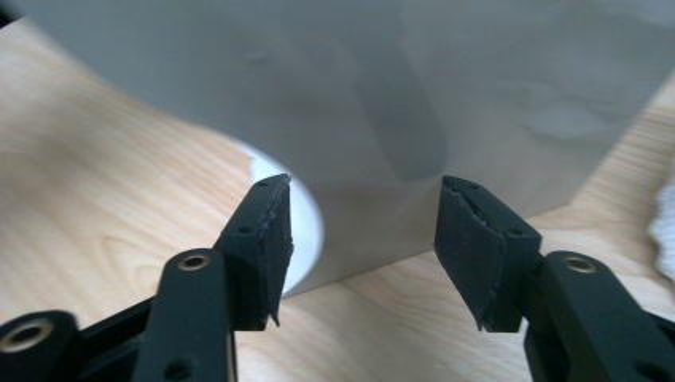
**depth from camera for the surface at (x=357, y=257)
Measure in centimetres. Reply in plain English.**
The surface at (x=357, y=257) appears at a camera distance of 14.1 centimetres.

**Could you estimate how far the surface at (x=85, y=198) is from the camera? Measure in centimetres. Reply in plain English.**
The range from the camera to the surface at (x=85, y=198) is 19.9 centimetres.

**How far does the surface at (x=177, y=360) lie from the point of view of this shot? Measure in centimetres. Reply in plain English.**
The surface at (x=177, y=360) is at a depth of 4.8 centimetres.

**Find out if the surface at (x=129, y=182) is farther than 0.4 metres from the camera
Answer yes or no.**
No

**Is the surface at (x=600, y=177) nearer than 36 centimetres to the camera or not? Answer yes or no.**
Yes

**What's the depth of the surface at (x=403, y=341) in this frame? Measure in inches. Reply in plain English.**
Looking through the camera, the surface at (x=403, y=341) is about 5.2 inches away.

